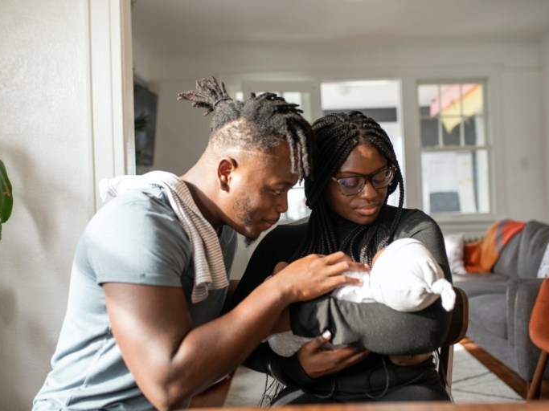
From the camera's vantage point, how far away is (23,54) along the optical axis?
2162 mm

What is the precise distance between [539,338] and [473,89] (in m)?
4.81

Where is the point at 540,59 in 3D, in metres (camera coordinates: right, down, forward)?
(3.30, -1.81, 6.88)

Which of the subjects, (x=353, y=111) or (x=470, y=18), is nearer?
(x=353, y=111)

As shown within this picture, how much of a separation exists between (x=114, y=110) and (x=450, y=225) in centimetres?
555

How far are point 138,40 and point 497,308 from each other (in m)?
4.77

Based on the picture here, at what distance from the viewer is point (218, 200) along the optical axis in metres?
1.26

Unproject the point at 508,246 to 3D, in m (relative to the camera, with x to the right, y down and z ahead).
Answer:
(2.26, 0.40, 5.36)

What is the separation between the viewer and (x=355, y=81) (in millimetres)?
6957

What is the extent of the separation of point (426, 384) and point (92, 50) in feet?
5.49

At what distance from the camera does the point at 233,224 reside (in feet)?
4.18

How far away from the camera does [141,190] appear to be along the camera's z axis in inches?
47.0

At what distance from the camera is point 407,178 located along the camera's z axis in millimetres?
6854

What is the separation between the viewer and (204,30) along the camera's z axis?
6.20m

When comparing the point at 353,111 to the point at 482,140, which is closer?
the point at 353,111

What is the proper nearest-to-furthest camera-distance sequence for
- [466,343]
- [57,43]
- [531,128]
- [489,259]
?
[57,43], [466,343], [489,259], [531,128]

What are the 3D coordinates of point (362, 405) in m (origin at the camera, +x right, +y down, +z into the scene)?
(0.12, 0.27, 0.74)

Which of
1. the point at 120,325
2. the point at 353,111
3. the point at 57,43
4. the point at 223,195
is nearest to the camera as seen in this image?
the point at 120,325

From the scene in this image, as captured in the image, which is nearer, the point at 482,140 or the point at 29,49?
the point at 29,49

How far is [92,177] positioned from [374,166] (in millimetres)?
1178

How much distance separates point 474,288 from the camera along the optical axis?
4.62 m

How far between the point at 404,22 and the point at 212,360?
582 cm

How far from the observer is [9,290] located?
219 centimetres
